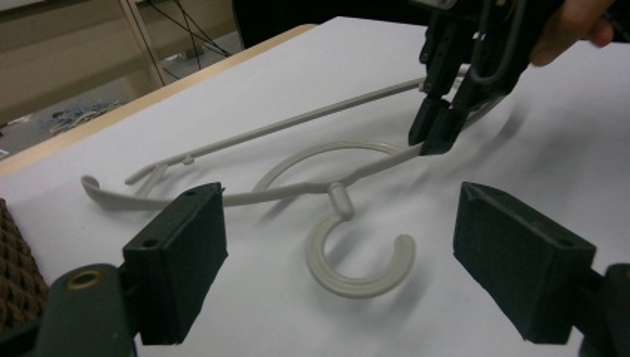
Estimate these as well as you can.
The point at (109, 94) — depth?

Approx. 1.95 m.

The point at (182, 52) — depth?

Approx. 1.56 m.

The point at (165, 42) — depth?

Approx. 1.49 m.

